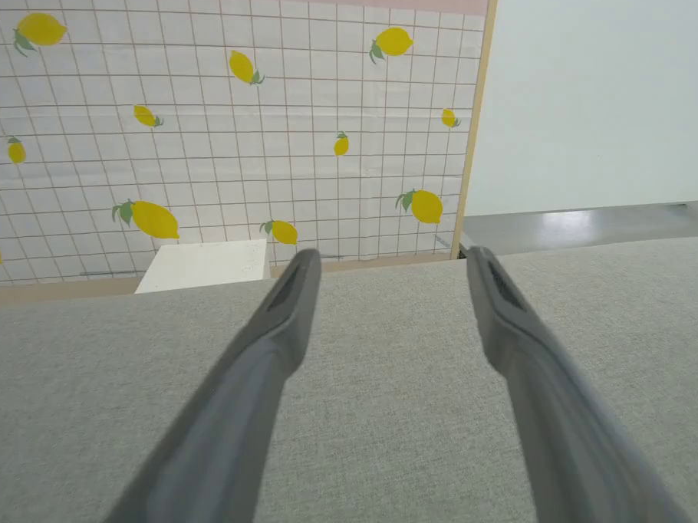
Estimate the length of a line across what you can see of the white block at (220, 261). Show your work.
True span ≈ 22.5 cm
Opposite edges: (147, 269), (267, 256)
Span in pixels = √((267 − 147)² + (269 − 256)²) = 121 px
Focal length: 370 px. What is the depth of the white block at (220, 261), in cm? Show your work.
Distance from the camera = focal length × true span ÷ span in pixels = 370 × 22.5 ÷ 121 = 68.8 cm
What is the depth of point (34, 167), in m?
0.658
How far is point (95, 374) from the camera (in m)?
0.237
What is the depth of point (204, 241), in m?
0.802
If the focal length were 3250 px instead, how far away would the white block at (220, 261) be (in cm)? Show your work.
Distance from the camera = focal length × true span ÷ span in pixels = 3250 × 22.5 ÷ 121 = 604.3 cm
